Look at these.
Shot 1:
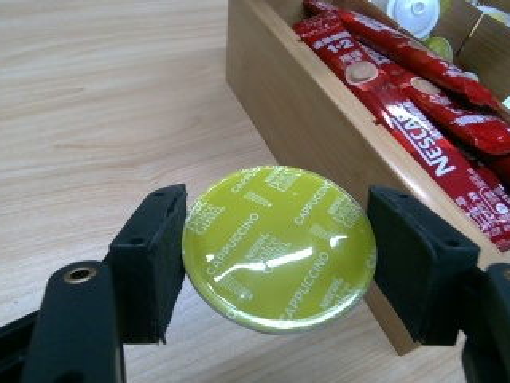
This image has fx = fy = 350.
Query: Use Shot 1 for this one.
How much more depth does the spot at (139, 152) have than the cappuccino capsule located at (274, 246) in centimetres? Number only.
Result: 14.5
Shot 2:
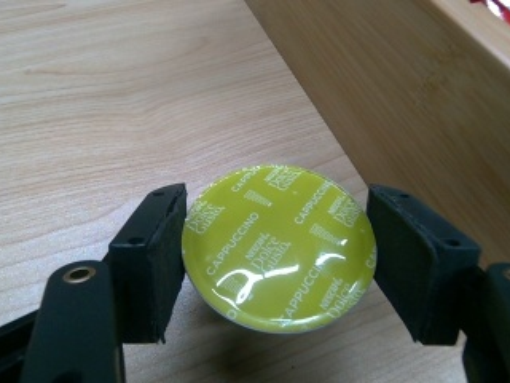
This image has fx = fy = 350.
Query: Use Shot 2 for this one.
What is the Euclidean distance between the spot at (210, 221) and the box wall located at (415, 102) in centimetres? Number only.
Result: 7.7
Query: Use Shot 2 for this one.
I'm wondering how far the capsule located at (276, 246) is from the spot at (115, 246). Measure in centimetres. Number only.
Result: 3.6
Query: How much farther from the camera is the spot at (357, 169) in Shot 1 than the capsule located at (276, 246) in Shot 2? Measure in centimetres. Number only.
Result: 7.4
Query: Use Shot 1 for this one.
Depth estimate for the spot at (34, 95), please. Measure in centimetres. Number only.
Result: 25.0
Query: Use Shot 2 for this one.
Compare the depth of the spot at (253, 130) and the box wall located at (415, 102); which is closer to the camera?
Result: box wall located at (415, 102)
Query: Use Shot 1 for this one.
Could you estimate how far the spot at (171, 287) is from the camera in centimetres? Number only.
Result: 7.9
